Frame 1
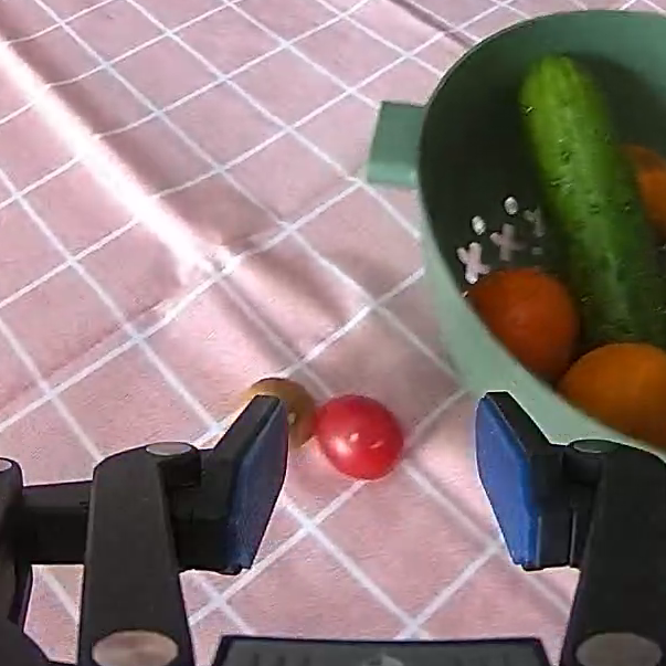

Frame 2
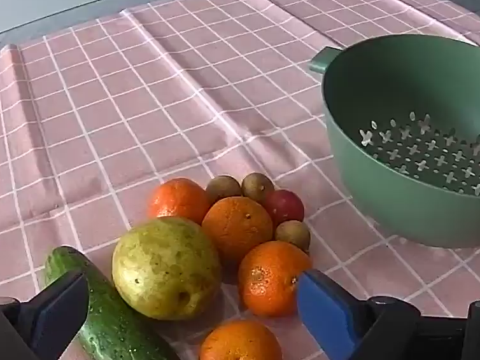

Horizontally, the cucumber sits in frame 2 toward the left.
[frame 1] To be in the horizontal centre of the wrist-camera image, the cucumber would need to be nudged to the left.
